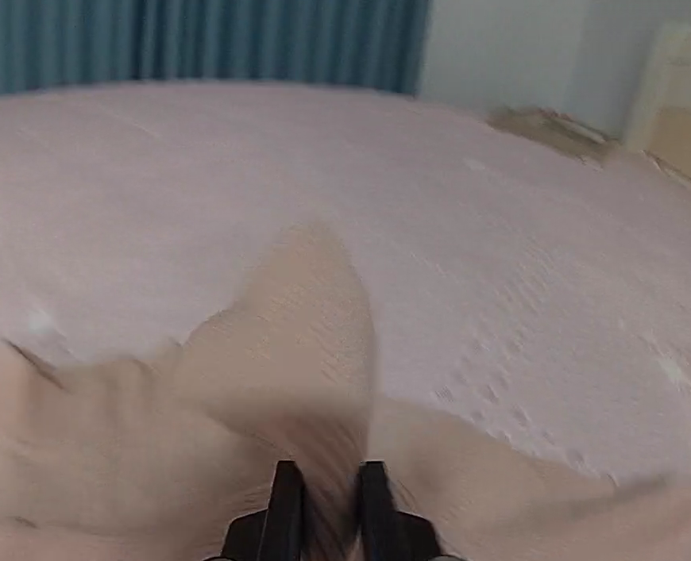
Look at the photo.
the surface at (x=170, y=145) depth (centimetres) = 74.6
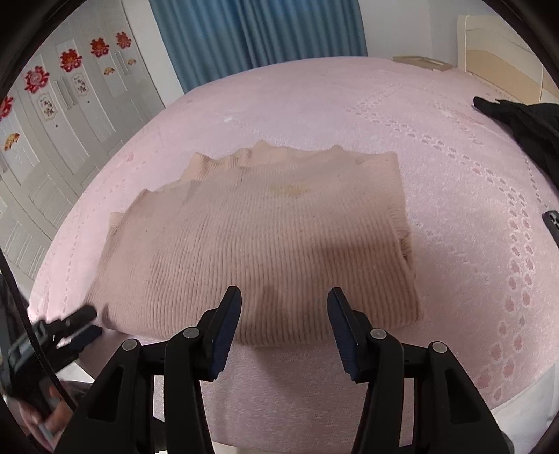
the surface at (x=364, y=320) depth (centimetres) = 8.7
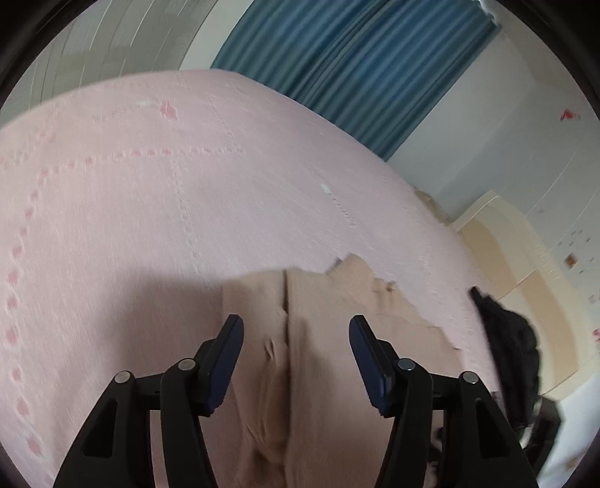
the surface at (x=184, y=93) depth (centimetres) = 45.9
